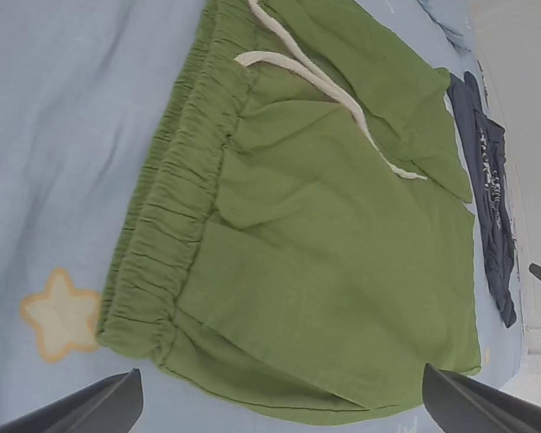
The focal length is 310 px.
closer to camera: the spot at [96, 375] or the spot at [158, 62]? the spot at [96, 375]
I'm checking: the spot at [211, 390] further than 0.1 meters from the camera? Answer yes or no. yes
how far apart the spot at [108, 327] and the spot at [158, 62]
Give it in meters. 0.143 meters
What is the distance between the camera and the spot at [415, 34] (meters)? 0.516 meters
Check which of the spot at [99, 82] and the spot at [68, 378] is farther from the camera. the spot at [99, 82]
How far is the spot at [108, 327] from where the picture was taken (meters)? 0.109 meters
